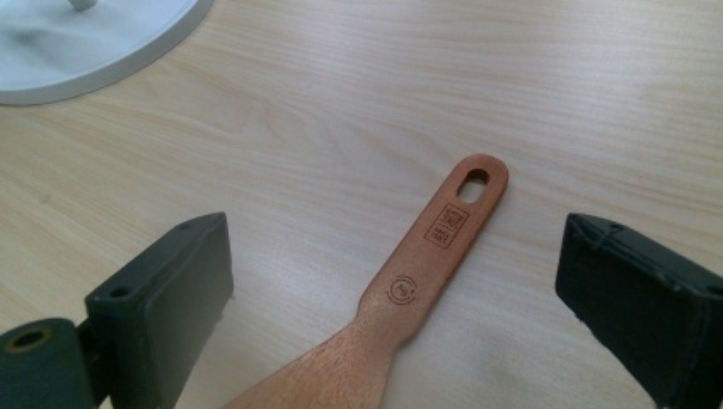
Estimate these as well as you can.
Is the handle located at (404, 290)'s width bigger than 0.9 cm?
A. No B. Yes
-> B. Yes
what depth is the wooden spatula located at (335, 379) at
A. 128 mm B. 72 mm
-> A. 128 mm
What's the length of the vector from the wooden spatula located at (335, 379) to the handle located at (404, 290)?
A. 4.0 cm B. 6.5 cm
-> A. 4.0 cm
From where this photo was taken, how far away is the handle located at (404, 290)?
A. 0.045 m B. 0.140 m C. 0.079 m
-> B. 0.140 m
